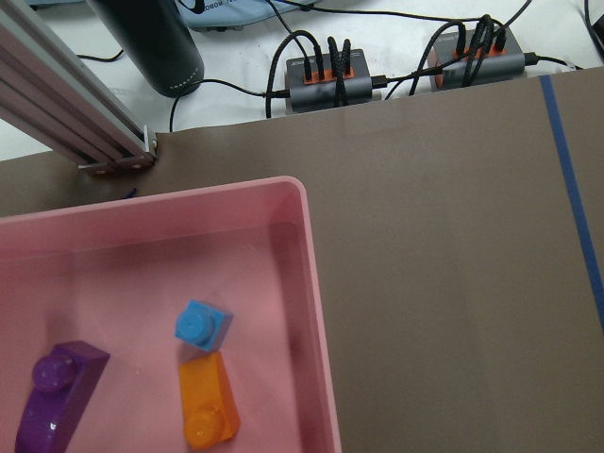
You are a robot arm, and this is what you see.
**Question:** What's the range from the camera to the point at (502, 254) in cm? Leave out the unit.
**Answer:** 38.3

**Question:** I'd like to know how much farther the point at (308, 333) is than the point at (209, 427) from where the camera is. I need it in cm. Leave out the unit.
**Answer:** 6.6

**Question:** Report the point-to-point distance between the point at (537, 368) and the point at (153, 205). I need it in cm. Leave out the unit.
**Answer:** 33.4

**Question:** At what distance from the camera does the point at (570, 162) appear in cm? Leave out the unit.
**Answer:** 39.6

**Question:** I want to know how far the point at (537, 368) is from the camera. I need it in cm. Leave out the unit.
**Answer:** 36.3

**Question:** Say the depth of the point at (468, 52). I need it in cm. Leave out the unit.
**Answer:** 48.0

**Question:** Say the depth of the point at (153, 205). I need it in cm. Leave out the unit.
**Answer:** 30.9

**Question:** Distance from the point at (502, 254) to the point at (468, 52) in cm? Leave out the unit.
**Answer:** 23.7

